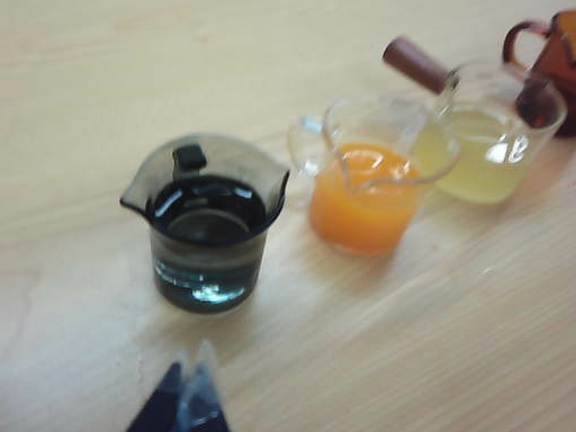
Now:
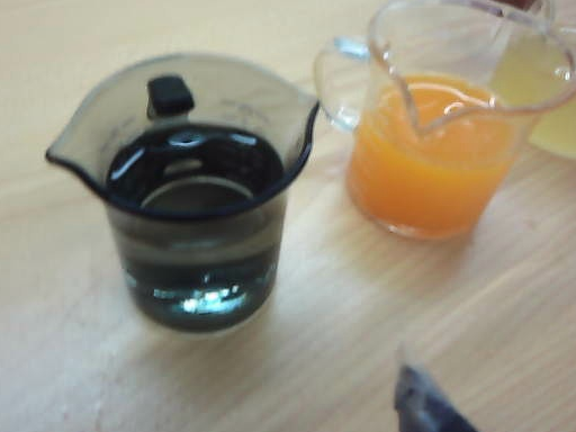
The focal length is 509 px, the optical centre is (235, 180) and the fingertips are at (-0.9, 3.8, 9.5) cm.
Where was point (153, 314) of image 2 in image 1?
[174, 301]
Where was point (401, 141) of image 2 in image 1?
[342, 192]
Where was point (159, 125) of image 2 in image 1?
[183, 176]
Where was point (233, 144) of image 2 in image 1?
[232, 191]
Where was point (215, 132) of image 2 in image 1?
[220, 182]
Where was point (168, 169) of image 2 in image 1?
[186, 204]
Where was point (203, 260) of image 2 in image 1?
[210, 266]
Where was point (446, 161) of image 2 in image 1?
[371, 206]
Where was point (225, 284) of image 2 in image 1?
[224, 282]
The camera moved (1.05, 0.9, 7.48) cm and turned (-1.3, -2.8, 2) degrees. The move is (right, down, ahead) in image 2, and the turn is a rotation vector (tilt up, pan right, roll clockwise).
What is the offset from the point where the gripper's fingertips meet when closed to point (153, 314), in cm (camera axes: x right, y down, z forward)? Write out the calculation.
In image 1: (174, 301)
Lens distortion: small
Corrected for the turn = (174, 301) rotated by (1.3, 2.8, -2) degrees = (203, 290)
Disparity in x = 203 - 153 = 50 px
Pixels from centre = 203 - 235 = -32 px
Depth = (focal length * move right - pixels from centre * move ahead) / disparity = (509 * 1.05 - (-32) * 7.48) / 50 = (534.45 - (-239.36)) / 50 = 773.81 / 50 = 15.5 cm
Right of the camera = (x - centre x) * depth / focal length = (153 - 235) * 15.5 / 509 = -2.5 cm
Down from the camera = (y - centre y) * depth / focal length = (314 - 180) * 15.5 / 509 = 4.1 cm
Offset = (right, down, depth) - fingertips = (-2.5, 4.1, 15.5) - (-0.9, 3.8, 9.5) = (-1.6, 0.3, 6.0) cm
Would the fingertips close on that exact spot? no
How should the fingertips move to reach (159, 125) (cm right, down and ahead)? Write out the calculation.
In image 1: (183, 176)
Lens distortion: small
Corrected for the turn = (183, 176) rotated by (1.3, 2.8, -2) degrees = (208, 166)
Disparity in x = 208 - 159 = 49 px
Pixels from centre = 208 - 235 = -27 px
Depth = (focal length * move right - pixels from centre * move ahead) / disparity = (509 * 1.05 - (-27) * 7.48) / 49 = (534.45 - (-201.96)) / 49 = 736.41 / 49 = 15.0 cm
Right of the camera = (x - centre x) * depth / focal length = (159 - 235) * 15.0 / 509 = -2.2 cm
Down from the camera = (y - centre y) * depth / focal length = (125 - 180) * 15.0 / 509 = -1.6 cm
Offset = (right, down, depth) - fingertips = (-2.2, -1.6, 15.0) - (-0.9, 3.8, 9.5) = (-1.3, -5.4, 5.5) cm
Would the fingertips close on that exact spot? no
